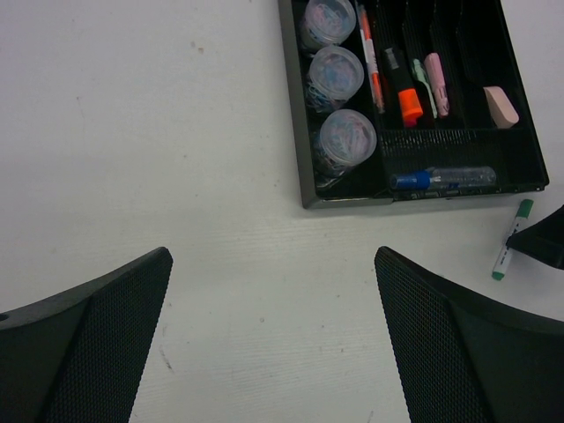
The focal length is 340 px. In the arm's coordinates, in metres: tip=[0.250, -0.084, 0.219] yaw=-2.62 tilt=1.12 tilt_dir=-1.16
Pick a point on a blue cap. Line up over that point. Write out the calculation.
Blue cap: pixel (418, 180)
Where the gripper would land: (232, 291)
Gap right in the picture ≈ 0.202 m
Gap up in the picture ≈ 0.124 m
Picture right, in the arm's axes = (cos(yaw), sin(yaw)) = (cos(-2.62), sin(-2.62)) = (-0.867, -0.498)
Picture up, in the arm's axes = (-sin(yaw), cos(yaw)) = (0.498, -0.867)
Move = gap right * picture right + gap up * picture up = 0.202 * (-0.867, -0.498) + 0.124 * (0.498, -0.867) = (-0.113, -0.208) m
New position = tip + move = (0.250, -0.084) + (-0.113, -0.208) = (0.137, -0.292) m
Distance to move = sqrt((-0.113)^2 + (-0.208)^2) = 0.237 m
Lined up to begin with (within 0.02 m)? 0.237 >= 0.02, so no
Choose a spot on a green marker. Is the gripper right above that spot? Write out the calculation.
Green marker: pixel (502, 264)
Where the gripper would land: (232, 291)
Gap right in the picture ≈ 0.334 m
Gap up in the picture ≈ 0.034 m
Picture right, in the arm's axes = (cos(yaw), sin(yaw)) = (cos(-2.62), sin(-2.62)) = (-0.867, -0.498)
Picture up, in the arm's axes = (-sin(yaw), cos(yaw)) = (0.498, -0.867)
Move = gap right * picture right + gap up * picture up = 0.334 * (-0.867, -0.498) + 0.034 * (0.498, -0.867) = (-0.273, -0.196) m
New position = tip + move = (0.250, -0.084) + (-0.273, -0.196) = (-0.023, -0.280) m
Distance to move = sqrt((-0.273)^2 + (-0.196)^2) = 0.336 m
Lined up (within 0.02 m)? 0.336 >= 0.02, so no
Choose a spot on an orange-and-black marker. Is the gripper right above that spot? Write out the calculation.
Orange-and-black marker: pixel (397, 65)
Where the gripper would land: (232, 291)
Gap right in the picture ≈ 0.186 m
Gap up in the picture ≈ 0.270 m
Picture right, in the arm's axes = (cos(yaw), sin(yaw)) = (cos(-2.62), sin(-2.62)) = (-0.867, -0.498)
Picture up, in the arm's axes = (-sin(yaw), cos(yaw)) = (0.498, -0.867)
Move = gap right * picture right + gap up * picture up = 0.186 * (-0.867, -0.498) + 0.270 * (0.498, -0.867) = (-0.027, -0.327) m
New position = tip + move = (0.250, -0.084) + (-0.027, -0.327) = (0.223, -0.411) m
Distance to move = sqrt((-0.027)^2 + (-0.327)^2) = 0.328 m
Lined up (within 0.02 m)? 0.328 >= 0.02, so no
